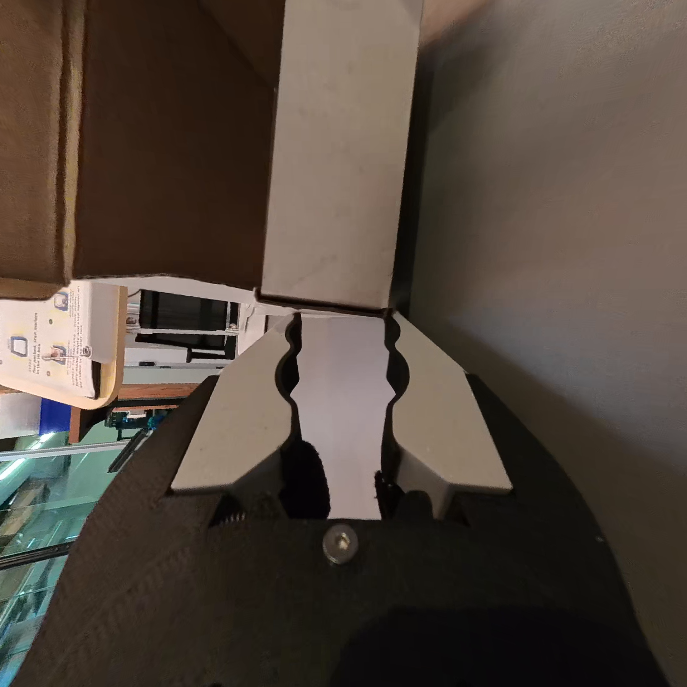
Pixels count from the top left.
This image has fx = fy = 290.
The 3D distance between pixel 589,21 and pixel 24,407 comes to 179.4 centimetres.
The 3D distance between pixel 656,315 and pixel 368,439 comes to 13.1 centimetres.
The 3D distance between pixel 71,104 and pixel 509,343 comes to 18.0 centimetres.
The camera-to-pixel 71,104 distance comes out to 10.6 centimetres.
